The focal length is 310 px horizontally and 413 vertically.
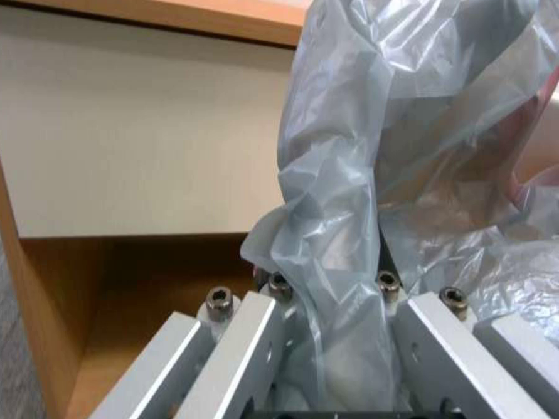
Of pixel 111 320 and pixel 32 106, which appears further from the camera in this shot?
pixel 111 320

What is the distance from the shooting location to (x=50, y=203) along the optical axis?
0.275 metres

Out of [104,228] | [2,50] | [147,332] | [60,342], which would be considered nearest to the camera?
[2,50]

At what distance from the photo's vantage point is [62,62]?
0.234 m

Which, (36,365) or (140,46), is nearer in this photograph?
(140,46)

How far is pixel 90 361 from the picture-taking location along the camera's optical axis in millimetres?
440

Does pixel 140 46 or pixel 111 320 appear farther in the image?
pixel 111 320

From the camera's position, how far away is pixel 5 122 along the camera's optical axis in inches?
9.52

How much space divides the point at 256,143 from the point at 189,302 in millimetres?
332

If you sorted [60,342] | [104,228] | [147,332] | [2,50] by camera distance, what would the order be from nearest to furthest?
[2,50] → [104,228] → [60,342] → [147,332]

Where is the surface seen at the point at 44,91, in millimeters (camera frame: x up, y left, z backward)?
(69, 182, -239)

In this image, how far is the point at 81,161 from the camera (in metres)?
0.267

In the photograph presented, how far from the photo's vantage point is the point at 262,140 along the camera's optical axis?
0.973ft

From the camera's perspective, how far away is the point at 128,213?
29.6cm

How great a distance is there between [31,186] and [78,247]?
18.2cm

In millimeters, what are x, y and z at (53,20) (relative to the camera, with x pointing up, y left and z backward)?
(102, 163, -221)

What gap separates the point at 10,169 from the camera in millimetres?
256

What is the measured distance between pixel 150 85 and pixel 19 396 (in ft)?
1.479

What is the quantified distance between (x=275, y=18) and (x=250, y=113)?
66 mm

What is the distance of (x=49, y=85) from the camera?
23.8cm

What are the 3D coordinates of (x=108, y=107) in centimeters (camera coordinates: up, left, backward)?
(6.3, 14.1, -25.4)

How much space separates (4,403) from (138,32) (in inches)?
18.92

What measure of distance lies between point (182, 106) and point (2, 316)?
0.540m
